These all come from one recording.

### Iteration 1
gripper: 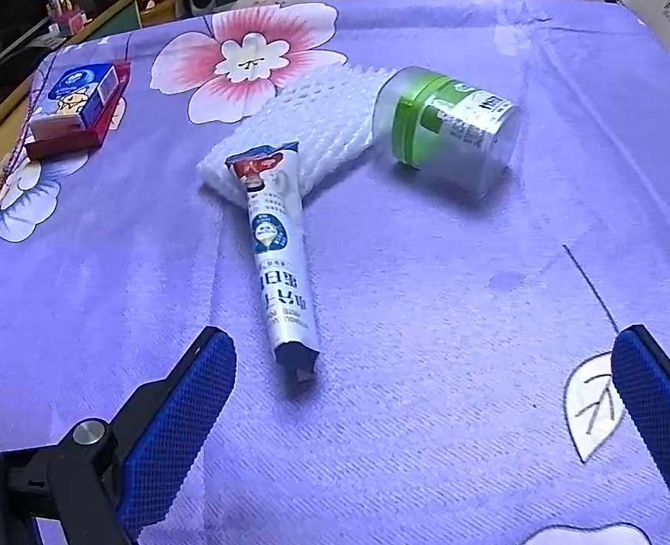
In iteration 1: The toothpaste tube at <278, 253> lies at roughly 17.9 cm from the camera.
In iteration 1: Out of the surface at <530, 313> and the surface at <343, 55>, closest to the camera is the surface at <530, 313>.

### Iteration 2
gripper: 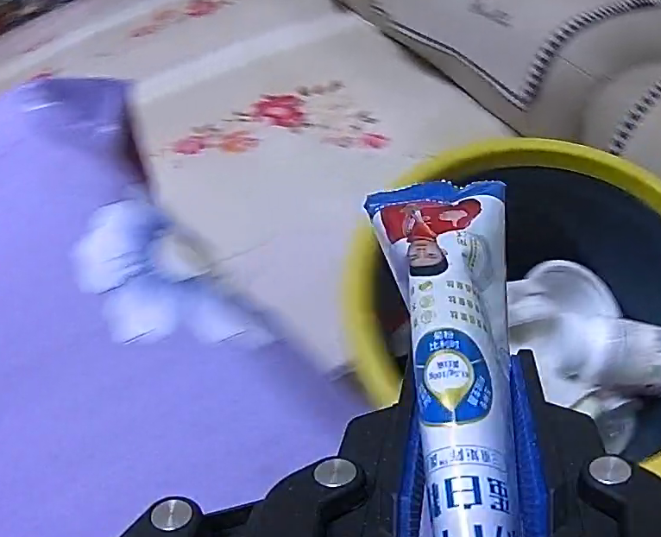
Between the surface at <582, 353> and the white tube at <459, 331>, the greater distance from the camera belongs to the surface at <582, 353>.
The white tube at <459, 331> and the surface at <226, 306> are 14.1 cm apart.
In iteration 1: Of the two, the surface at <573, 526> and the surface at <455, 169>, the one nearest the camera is the surface at <573, 526>.
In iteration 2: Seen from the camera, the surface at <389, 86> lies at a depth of 116.9 cm.
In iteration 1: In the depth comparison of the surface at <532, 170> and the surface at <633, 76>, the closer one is the surface at <532, 170>.
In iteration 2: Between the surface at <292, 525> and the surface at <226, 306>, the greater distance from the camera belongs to the surface at <226, 306>.
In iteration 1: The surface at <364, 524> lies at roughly 15.2 cm from the camera.
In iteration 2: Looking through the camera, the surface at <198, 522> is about 6.9 cm away.
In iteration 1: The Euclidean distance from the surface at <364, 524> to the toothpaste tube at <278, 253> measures 10.5 cm.
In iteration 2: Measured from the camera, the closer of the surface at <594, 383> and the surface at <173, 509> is the surface at <173, 509>.
